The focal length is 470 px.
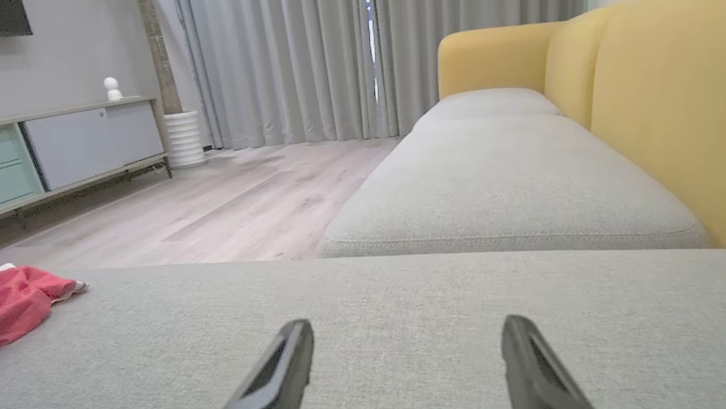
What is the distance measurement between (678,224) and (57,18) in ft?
10.91

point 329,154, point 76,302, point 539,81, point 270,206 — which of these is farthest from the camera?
point 329,154

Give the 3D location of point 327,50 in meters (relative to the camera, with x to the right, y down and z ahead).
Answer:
(-0.255, -1.143, 3.845)

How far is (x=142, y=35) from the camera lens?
359.5 centimetres

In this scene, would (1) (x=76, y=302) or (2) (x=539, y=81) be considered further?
(2) (x=539, y=81)

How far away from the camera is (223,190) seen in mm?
2660

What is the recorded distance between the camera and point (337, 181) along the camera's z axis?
8.468ft

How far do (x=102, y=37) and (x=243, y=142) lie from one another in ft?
4.11

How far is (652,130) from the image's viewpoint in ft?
3.00

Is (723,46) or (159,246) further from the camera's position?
(159,246)

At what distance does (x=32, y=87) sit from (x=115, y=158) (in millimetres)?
535

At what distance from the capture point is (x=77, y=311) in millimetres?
428

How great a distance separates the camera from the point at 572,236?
59.2cm

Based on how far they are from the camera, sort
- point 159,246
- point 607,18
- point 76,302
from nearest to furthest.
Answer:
point 76,302, point 607,18, point 159,246

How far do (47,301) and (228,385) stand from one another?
0.26 metres

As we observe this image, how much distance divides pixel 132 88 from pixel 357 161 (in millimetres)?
1637

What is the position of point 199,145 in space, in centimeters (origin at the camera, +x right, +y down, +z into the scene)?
(-115.0, -40.0, 352.6)

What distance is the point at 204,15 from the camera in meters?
4.00

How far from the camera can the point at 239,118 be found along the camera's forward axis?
415.7 centimetres

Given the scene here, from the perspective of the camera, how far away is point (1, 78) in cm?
254.9

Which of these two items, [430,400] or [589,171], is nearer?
[430,400]

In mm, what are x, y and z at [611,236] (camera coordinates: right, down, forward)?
(321, 38, 581)

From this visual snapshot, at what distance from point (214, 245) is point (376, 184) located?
3.565ft
